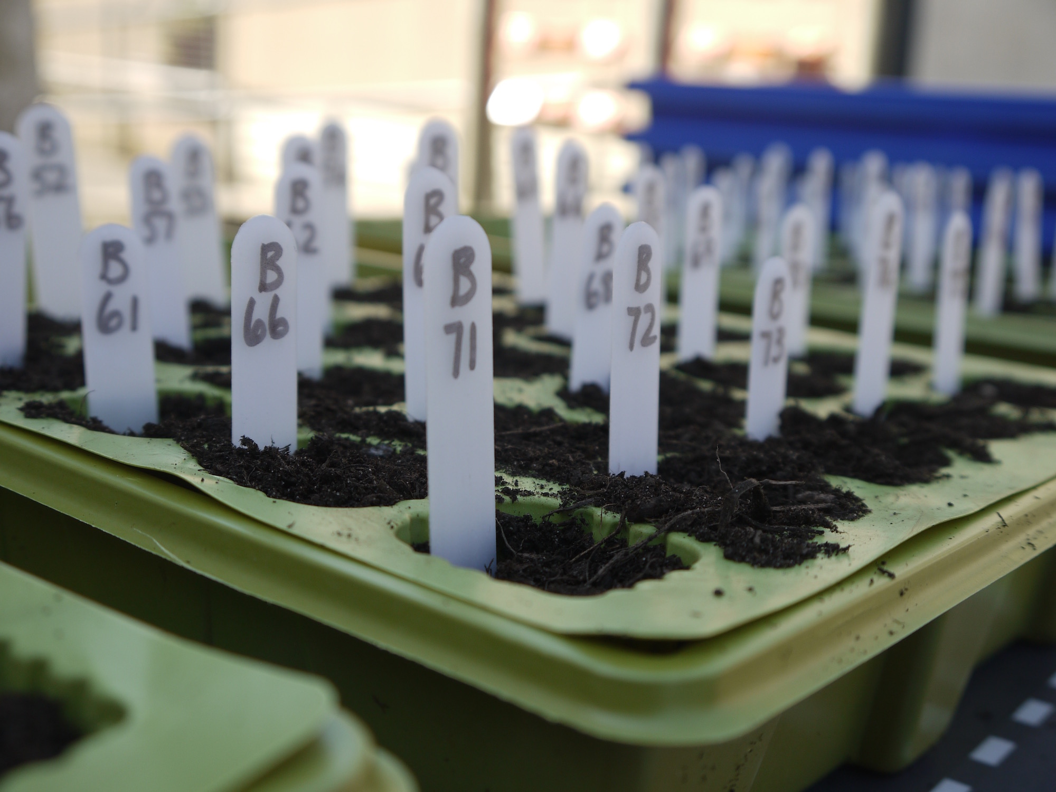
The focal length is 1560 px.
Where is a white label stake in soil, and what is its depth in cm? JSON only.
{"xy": [459, 396], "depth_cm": 40.3}
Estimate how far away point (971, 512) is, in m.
0.446
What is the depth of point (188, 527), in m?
0.415
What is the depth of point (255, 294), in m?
0.441
